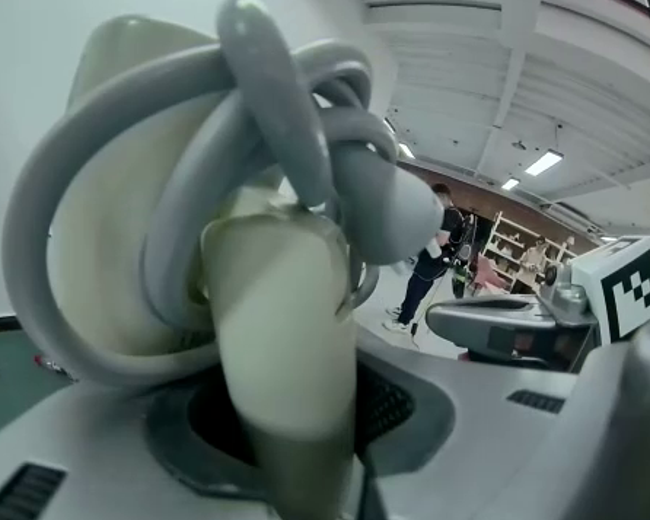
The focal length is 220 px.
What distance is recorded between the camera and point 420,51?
1585 mm

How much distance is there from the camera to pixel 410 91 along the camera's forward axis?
238.5 cm

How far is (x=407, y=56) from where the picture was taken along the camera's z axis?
171.7cm

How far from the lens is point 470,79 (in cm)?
172.0

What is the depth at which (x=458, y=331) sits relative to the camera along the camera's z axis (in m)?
0.175

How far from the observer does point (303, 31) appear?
0.900 meters

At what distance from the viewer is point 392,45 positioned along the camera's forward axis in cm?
162.0

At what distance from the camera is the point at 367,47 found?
1386mm
